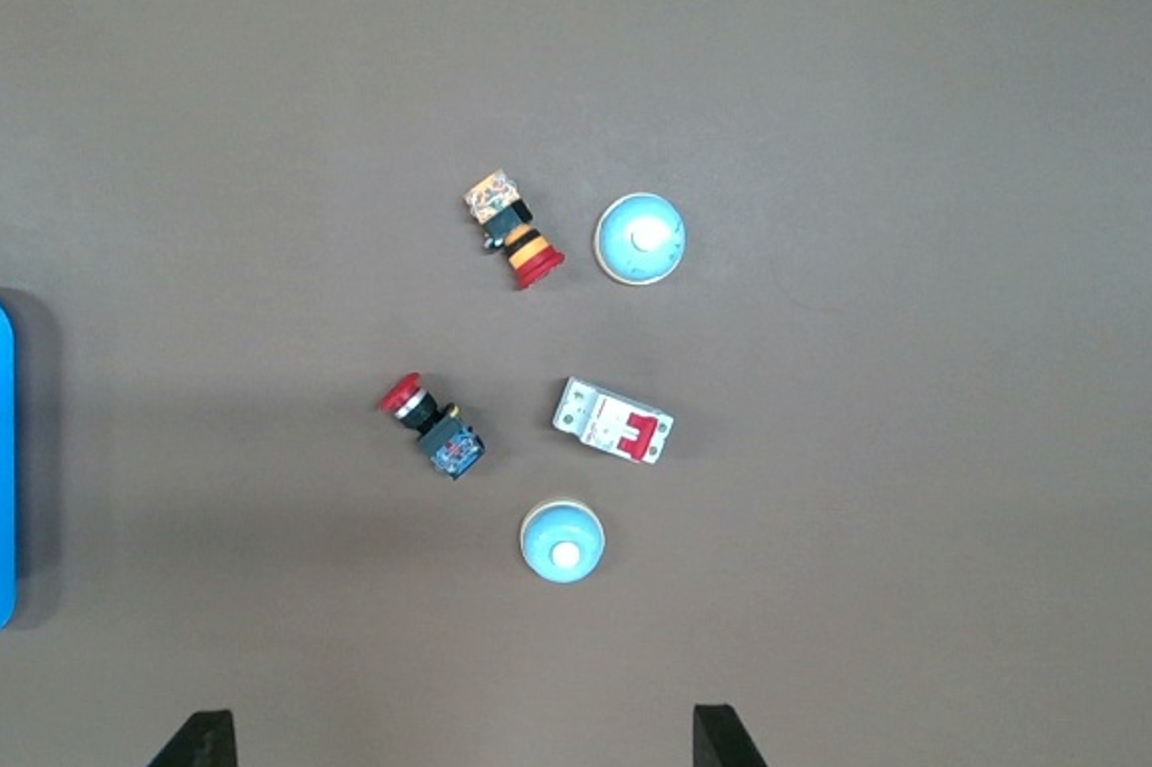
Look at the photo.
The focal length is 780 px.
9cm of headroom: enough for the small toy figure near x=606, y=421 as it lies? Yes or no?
yes
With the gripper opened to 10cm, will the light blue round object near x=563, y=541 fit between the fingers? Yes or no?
yes
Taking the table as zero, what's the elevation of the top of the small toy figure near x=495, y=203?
3.3cm
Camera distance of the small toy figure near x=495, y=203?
53.0cm
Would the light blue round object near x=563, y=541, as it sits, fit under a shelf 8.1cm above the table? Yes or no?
yes
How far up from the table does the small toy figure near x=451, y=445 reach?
3.0cm
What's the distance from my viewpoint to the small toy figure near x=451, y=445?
56.0cm
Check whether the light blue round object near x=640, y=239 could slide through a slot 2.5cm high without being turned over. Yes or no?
no
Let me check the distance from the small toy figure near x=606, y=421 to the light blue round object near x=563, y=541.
10.1cm
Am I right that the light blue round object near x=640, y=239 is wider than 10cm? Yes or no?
no
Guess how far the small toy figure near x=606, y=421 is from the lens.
52.2cm
